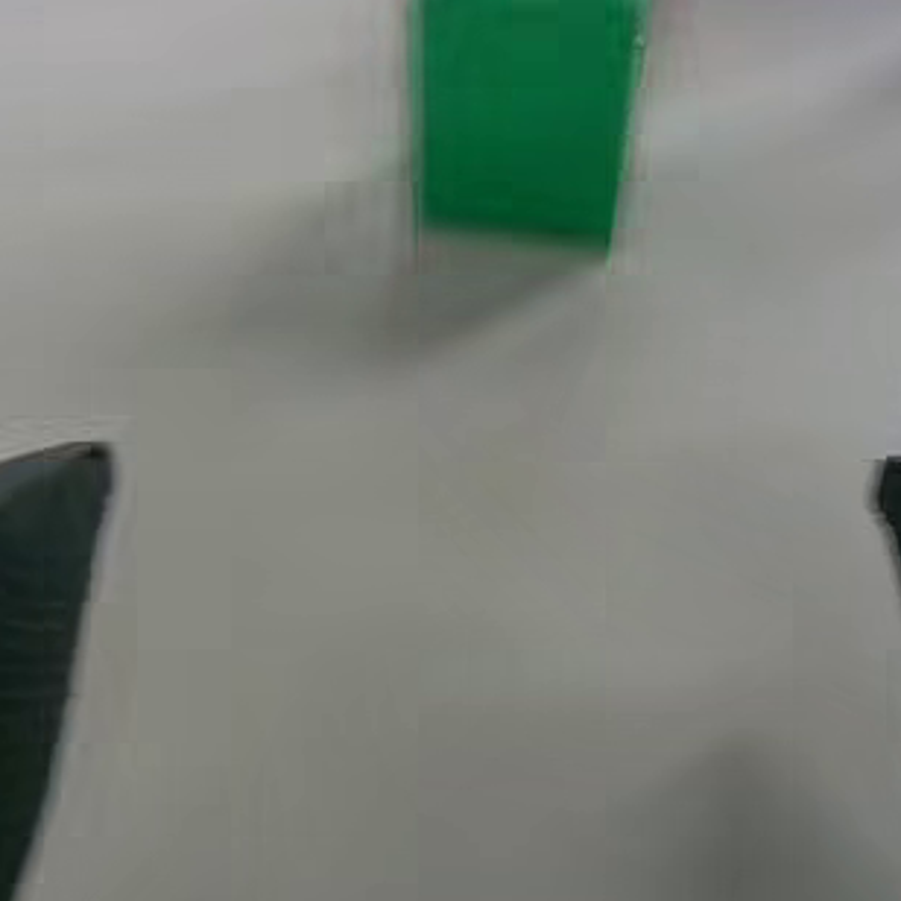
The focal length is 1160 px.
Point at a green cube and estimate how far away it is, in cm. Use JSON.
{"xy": [530, 4], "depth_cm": 15.4}
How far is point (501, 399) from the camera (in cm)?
14.3
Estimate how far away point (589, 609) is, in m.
0.11
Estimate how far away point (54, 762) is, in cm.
8.1
